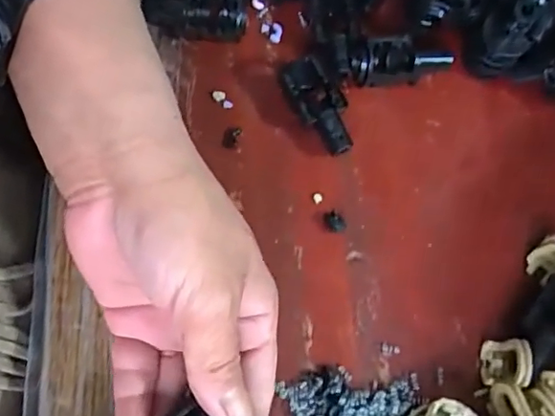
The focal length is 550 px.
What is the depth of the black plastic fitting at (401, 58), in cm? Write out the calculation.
Endpoints: (348, 64), (454, 57)
Actual size ~ 5.9 cm
Size in pixels = sqrt((454 - 348)**2 + (64 - 57)**2) = 106 px
Depth = focal length * actual size / size in pixels = 550 * 5.9 / 106 = 30.6 cm
